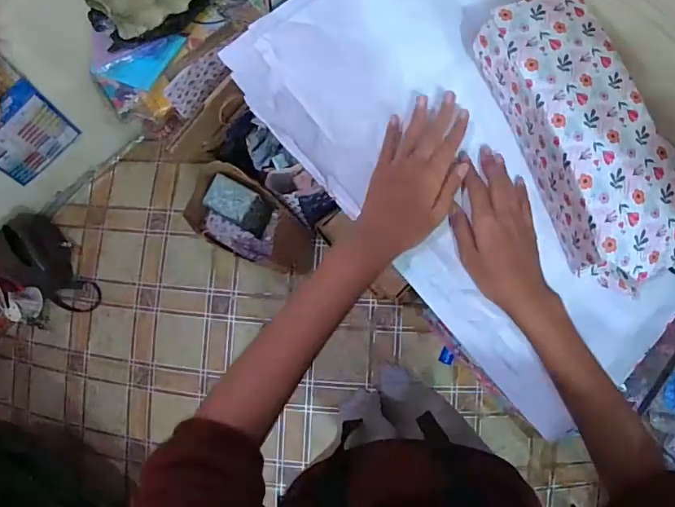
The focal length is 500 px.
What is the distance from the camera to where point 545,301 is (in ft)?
1.384

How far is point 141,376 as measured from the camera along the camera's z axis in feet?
4.847

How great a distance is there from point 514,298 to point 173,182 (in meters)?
1.384

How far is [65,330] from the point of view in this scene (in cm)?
148.2

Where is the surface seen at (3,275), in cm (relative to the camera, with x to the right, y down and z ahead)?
(-110.2, 9.3, 138.2)

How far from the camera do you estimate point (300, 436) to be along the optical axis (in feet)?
4.618

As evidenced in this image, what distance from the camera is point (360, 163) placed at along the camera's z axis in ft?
1.625

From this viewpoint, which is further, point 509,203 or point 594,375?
point 509,203

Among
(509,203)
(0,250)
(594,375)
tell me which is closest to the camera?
(594,375)

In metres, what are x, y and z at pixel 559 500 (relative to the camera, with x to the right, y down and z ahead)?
(0.674, 0.788, 1.319)

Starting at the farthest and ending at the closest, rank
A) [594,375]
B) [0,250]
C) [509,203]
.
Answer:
[0,250], [509,203], [594,375]

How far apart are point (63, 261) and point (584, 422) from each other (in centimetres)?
163.0

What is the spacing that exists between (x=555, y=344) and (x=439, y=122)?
0.238 meters

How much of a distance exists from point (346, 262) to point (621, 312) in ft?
0.968

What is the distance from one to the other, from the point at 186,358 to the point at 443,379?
2.578 ft

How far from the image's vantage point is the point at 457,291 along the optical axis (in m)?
0.465

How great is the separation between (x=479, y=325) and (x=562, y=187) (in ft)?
0.501

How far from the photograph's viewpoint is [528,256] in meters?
0.439

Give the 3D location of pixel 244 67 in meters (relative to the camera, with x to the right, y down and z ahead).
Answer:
(-0.102, -0.196, 0.504)

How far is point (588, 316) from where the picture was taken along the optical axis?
483 millimetres

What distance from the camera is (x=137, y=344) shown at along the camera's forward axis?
4.856ft

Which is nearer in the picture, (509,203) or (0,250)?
(509,203)
